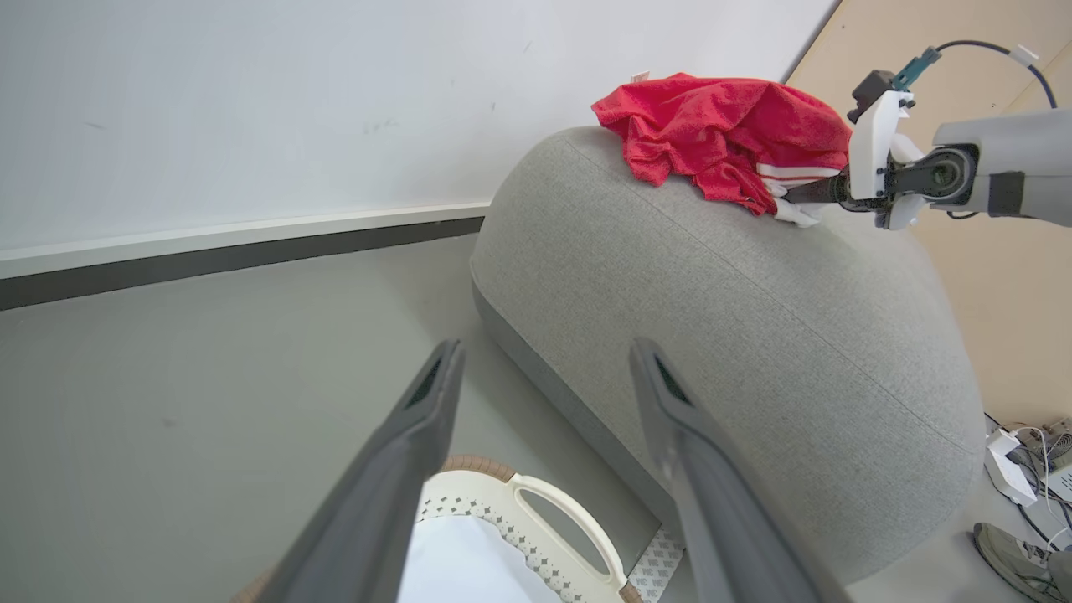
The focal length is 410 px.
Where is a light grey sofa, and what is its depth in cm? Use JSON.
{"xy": [713, 310], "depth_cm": 37.2}
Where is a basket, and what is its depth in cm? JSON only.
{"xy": [511, 494], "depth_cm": 33.0}
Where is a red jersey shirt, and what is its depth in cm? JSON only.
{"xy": [721, 126], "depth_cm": 39.4}
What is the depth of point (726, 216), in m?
0.407
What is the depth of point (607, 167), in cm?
43.2
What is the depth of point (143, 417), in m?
0.372
